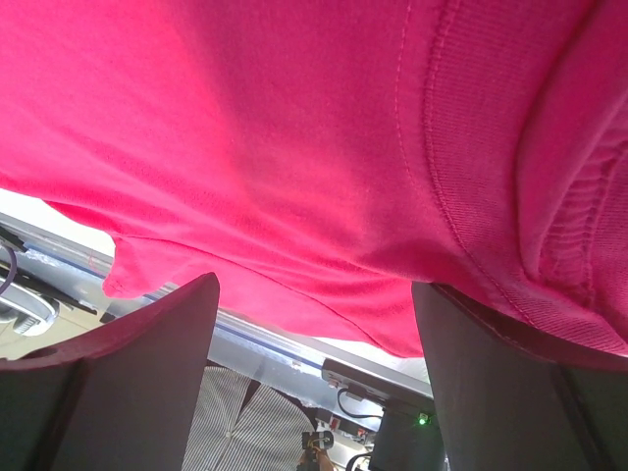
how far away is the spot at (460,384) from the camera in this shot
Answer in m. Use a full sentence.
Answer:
The distance from the camera to the spot at (460,384) is 0.101 m.
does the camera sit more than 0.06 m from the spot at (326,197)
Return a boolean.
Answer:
true
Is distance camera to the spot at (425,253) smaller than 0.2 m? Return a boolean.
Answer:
true
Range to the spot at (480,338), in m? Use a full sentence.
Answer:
The estimated depth of the spot at (480,338) from the camera is 0.088 m.
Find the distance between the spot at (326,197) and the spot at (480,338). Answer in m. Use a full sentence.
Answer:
A string stretched from the spot at (326,197) to the spot at (480,338) would measure 0.062 m.
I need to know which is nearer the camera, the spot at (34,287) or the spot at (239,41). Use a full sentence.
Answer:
The nearer to the camera, of the spot at (34,287) and the spot at (239,41), is the spot at (239,41).
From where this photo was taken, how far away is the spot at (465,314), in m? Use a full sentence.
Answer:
The distance between the lens and the spot at (465,314) is 0.099 m.
